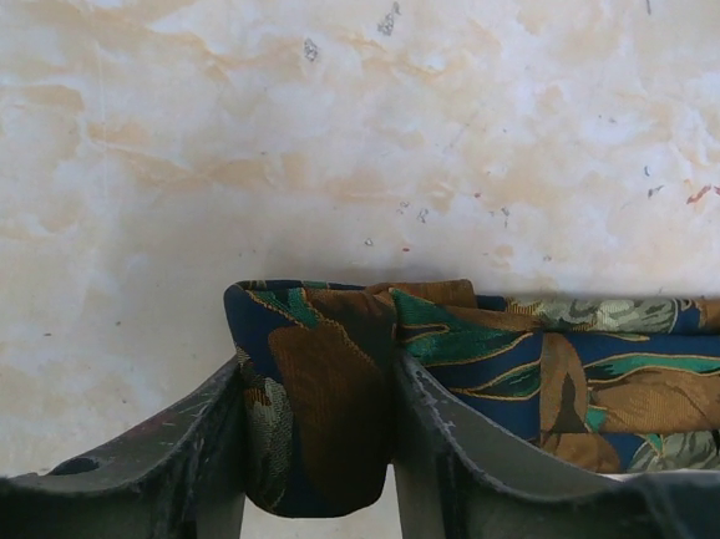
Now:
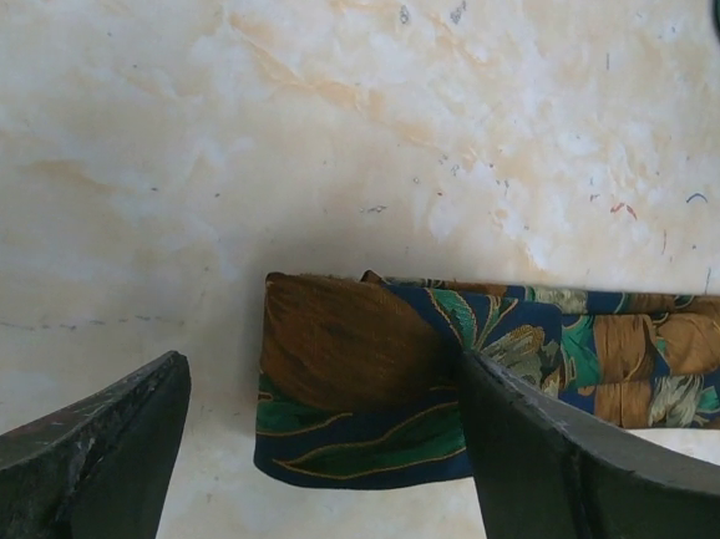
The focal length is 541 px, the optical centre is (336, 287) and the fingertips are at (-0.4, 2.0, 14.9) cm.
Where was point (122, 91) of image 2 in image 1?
out of view
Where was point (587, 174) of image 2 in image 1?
[637, 165]
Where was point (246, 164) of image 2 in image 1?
[145, 283]
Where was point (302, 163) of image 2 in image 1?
[213, 263]
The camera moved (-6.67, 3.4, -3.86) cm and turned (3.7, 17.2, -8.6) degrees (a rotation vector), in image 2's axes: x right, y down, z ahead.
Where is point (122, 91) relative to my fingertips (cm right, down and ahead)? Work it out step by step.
In image 1: out of view, so can't triangulate
Estimated depth ~ 14.6 cm
Right of the camera = (x - centre x) * depth / focal length = (122 - 336) * 14.6 / 541 = -5.8 cm
Down from the camera = (y - centre y) * depth / focal length = (91 - 287) * 14.6 / 541 = -5.3 cm
From the fingertips = (right, down, depth) - fingertips = (-5.8, -5.3, 14.6) - (-0.4, 2.0, 14.9) = (-5.4, -7.3, -0.3) cm
If I closed now, would that point be between the fingertips? no
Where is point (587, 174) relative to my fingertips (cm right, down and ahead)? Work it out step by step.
In image 1: (637, 165)
Lens distortion: small
With the camera's turn undone = (637, 165) rotated by (-3.7, -17.2, 8.6) degrees = (459, 242)
Shift in x = 459 - 587 = -128 px
Pixels from centre = 459 - 336 = 123 px
Depth = (focal length * move right - pixels from centre * move ahead) / shift = (541 * (-6.67) - 123 * (-3.86)) / (-128) = (-3608.47 - (-474.78)) / (-128) = -3133.69 / (-128) = 24.5 cm
Right of the camera = (x - centre x) * depth / focal length = (587 - 336) * 24.5 / 541 = 11.4 cm
Down from the camera = (y - centre y) * depth / focal length = (174 - 287) * 24.5 / 541 = -5.1 cm
From the fingertips = (right, down, depth) - fingertips = (11.4, -5.1, 24.5) - (-0.4, 2.0, 14.9) = (11.8, -7.1, 9.6) cm
If I closed now, would that point be between the fingertips? no
